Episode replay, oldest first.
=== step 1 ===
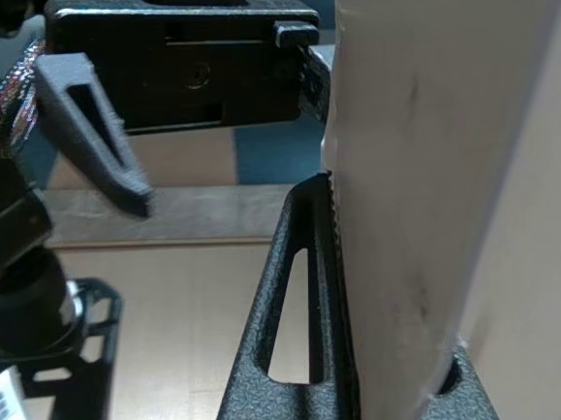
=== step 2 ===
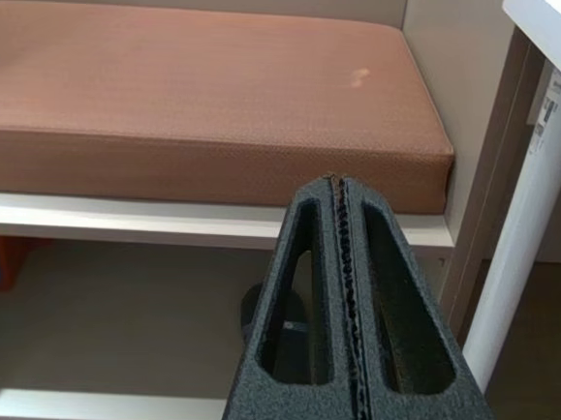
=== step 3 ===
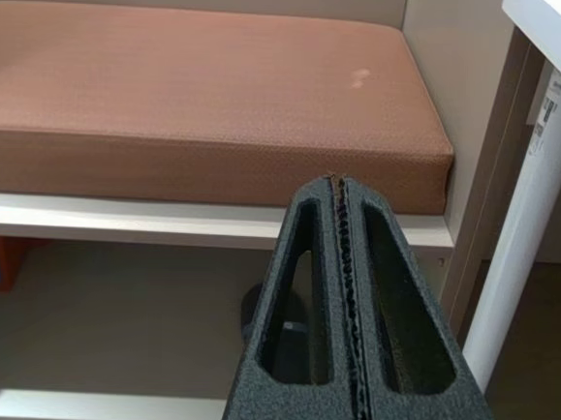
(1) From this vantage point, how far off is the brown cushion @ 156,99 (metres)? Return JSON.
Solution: {"estimate_m": 0.75}
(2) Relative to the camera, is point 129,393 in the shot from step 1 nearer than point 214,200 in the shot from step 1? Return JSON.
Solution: {"estimate": true}
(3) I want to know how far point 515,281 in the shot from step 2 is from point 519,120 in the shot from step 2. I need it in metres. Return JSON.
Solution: {"estimate_m": 0.16}
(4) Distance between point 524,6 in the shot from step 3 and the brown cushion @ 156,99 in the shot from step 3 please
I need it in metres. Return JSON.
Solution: {"estimate_m": 0.42}
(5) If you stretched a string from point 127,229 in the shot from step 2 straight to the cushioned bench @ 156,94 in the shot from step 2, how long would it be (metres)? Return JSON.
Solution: {"estimate_m": 0.18}
